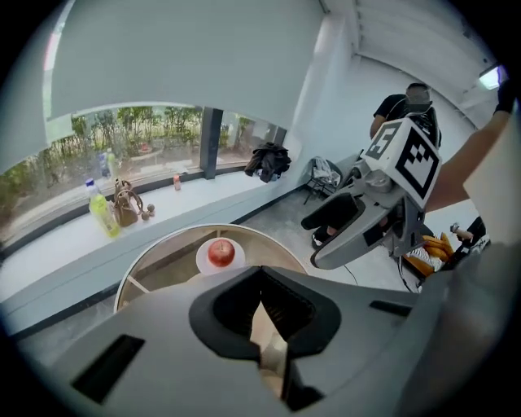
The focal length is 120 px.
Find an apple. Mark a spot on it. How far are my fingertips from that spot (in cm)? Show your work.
Where the fingertips would meet: at (269, 264), depth ≈ 11.0 cm
Apple: at (221, 252), depth ≈ 34.3 cm
Ahead = object depth − fingertip depth = 34.3 − 11.0 = 23.3 cm
Right of the fingertips ≈ -12.7 cm
Down from the fingertips ≈ 8.0 cm
Distance = √(ahead² + right² + down²) = √(23.3² + (-12.7)² + 8.0²) = 27.7 cm
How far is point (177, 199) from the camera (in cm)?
68.3
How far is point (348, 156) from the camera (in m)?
1.937
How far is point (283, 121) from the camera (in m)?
1.181
